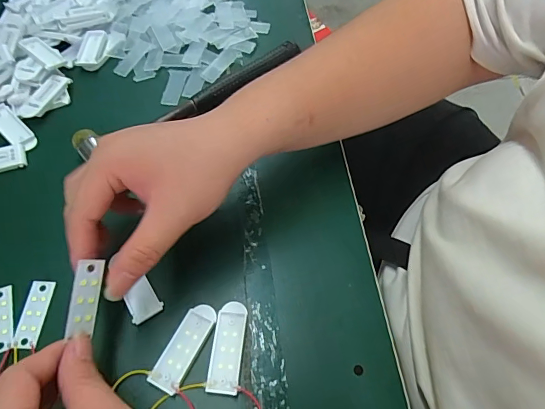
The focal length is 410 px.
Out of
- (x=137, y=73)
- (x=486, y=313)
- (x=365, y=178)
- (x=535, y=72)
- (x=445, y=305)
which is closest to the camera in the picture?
(x=486, y=313)

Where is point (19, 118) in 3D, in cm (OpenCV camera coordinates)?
(-23.2, -7.9, 36.5)

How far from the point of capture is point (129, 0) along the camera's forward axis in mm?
449

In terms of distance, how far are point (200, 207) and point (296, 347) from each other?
116 millimetres

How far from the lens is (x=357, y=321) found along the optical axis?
28.7 centimetres

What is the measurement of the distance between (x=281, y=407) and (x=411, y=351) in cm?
11.2

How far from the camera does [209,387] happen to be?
0.852ft

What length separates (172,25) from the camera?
0.431 metres

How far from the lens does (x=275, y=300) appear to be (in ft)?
0.962

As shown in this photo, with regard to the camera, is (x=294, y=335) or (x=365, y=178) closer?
(x=294, y=335)

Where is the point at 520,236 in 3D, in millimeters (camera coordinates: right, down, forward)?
(135, 17, 226)

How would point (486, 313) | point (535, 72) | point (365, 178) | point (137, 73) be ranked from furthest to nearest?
point (365, 178) > point (137, 73) > point (535, 72) > point (486, 313)

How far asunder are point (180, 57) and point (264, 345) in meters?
0.299

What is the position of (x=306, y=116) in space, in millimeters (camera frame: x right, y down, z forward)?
(23, -59, 271)

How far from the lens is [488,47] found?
0.996 feet

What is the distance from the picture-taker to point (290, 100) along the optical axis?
0.262m

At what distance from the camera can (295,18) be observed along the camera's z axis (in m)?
0.464

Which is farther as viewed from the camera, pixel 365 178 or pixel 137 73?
pixel 365 178

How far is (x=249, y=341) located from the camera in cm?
27.9

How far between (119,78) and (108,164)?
8.62 inches

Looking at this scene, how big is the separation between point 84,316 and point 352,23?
0.905ft

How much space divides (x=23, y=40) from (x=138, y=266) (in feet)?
0.989

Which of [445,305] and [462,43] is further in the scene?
[462,43]
